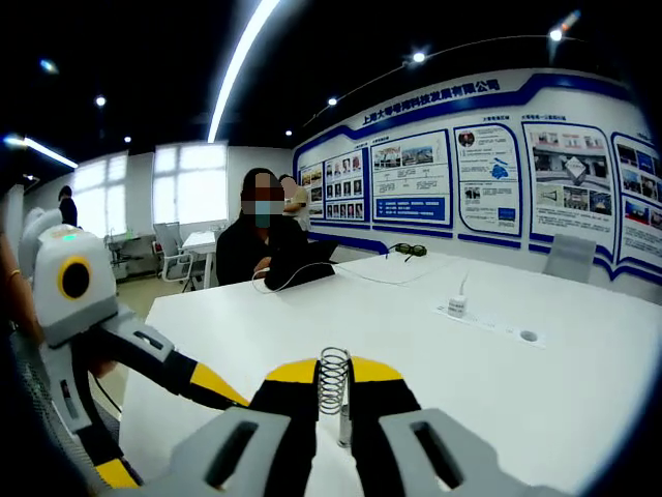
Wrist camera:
The distance between the lens and the pin @ (344, 428) is 0.5 feet.
The range from the camera to the surface at (182, 316) is 1.3 feet.
The range from the camera to the surface at (388, 230) is 9.2 feet.
The estimated depth of the surface at (328, 430) from the camera is 0.6 feet.
The distance between the lens and the surface at (404, 110) is 7.1 feet.
The camera is separated from the surface at (231, 140) by 12.6 feet.
